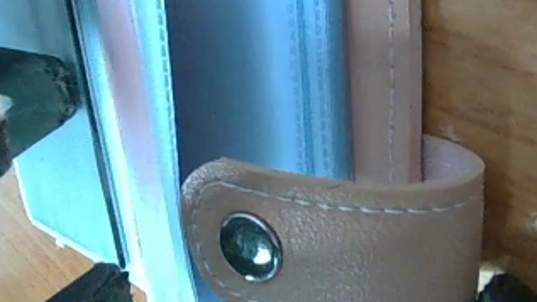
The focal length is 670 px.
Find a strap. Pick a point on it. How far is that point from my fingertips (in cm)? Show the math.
Where the fingertips would meet: pixel (312, 297), depth ≈ 9.6 cm
Strap: pixel (376, 262), depth ≈ 8.1 cm
Ahead = object depth - fingertip depth = 8.1 - 9.6 = -1.5 cm
Right of the fingertips ≈ 0.8 cm
Down from the fingertips ≈ -0.9 cm
Distance = √(ahead² + right² + down²) = √((-1.5)² + 0.8² + (-0.9)²) = 1.9 cm
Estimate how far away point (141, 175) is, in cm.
13.6
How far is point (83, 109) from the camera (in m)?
0.16
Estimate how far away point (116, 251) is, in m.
0.17
